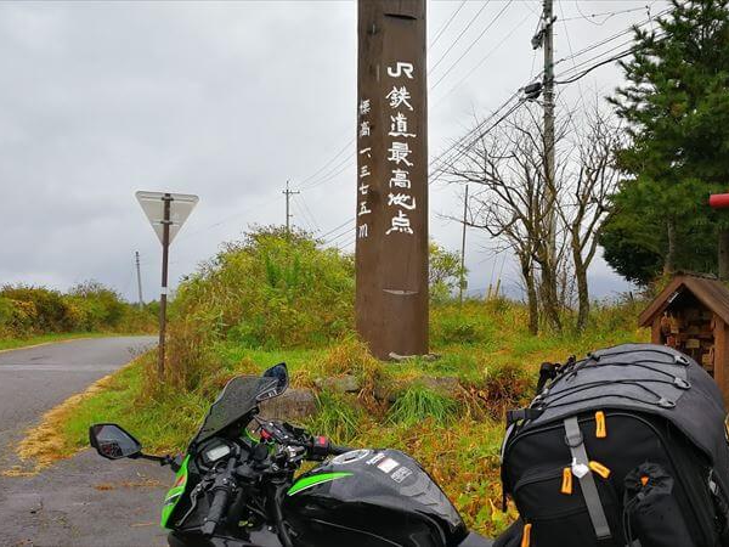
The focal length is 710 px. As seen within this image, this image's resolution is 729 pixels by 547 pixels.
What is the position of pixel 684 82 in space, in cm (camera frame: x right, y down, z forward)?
(563, -336, 1230)

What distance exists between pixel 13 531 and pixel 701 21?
13148 mm

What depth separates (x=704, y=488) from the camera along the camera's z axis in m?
1.87

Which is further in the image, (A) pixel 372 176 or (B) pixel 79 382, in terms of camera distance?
(B) pixel 79 382

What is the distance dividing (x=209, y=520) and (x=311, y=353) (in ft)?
24.5

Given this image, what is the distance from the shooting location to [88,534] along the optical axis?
5.06 meters

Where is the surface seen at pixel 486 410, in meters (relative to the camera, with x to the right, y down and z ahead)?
(1.21, 1.36, 7.01)

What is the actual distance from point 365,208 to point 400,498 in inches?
295

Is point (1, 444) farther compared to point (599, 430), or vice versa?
point (1, 444)

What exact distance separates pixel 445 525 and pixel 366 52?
8.26m

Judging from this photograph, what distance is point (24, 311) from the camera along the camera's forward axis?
93.5 feet

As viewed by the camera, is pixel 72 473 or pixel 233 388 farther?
pixel 72 473

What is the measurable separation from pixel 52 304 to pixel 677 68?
27.4 m

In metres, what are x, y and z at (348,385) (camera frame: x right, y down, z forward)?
(-0.17, 1.17, 7.36)

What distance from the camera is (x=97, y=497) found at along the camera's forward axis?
6001mm

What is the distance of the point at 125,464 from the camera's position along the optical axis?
7197mm

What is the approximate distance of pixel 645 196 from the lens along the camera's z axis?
38.6ft

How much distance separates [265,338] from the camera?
35.3 ft

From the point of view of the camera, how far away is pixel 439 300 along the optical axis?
51.4ft

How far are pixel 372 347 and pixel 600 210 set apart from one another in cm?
470

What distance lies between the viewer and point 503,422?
21.1ft

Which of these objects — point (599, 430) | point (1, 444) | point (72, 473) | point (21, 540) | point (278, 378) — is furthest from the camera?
point (1, 444)

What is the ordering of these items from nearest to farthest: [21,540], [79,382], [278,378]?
[278,378]
[21,540]
[79,382]
